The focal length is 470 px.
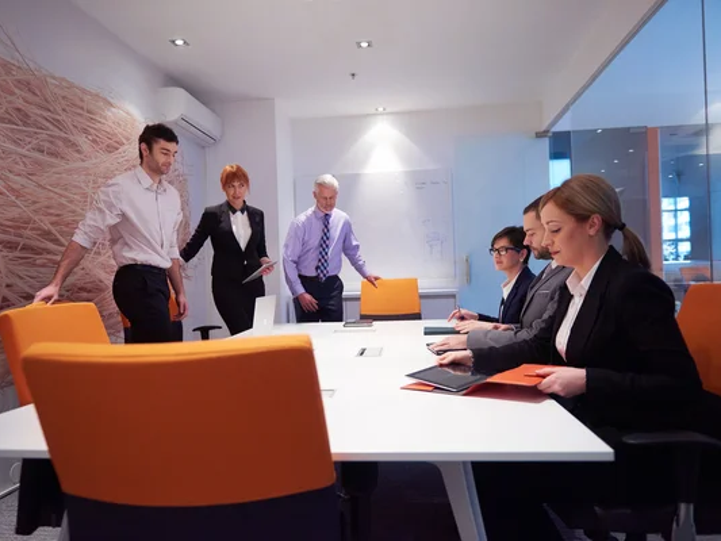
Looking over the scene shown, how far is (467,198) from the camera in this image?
550cm

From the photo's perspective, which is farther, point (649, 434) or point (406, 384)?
point (406, 384)

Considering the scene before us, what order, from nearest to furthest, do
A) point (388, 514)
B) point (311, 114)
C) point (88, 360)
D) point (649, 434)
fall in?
point (88, 360)
point (649, 434)
point (388, 514)
point (311, 114)

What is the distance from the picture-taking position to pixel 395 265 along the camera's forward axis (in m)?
5.58

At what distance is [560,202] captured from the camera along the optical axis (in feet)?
4.76

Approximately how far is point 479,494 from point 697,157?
2.23 m

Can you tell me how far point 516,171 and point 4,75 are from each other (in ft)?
15.6

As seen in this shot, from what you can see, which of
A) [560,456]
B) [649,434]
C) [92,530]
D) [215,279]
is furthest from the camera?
[215,279]

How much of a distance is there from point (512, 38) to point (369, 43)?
3.76 feet

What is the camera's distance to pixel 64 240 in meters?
2.85

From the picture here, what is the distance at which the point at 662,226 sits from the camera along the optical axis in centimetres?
296

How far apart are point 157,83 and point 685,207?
162 inches

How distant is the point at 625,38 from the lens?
3.15 metres

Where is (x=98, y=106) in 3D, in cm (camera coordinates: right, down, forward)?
(-183, -115, 324)

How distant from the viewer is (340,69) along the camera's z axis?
425 centimetres

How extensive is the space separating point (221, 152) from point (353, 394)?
4.26 metres

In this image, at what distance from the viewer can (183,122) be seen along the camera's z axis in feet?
13.8

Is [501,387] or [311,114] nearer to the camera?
[501,387]

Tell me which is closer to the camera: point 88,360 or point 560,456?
point 88,360

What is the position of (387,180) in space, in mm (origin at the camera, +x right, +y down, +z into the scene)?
(317, -1062, 5544)

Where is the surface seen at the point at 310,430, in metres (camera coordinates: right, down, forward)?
(-0.07, 0.21, 0.63)

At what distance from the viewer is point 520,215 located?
548 centimetres

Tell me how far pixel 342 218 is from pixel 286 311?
158cm
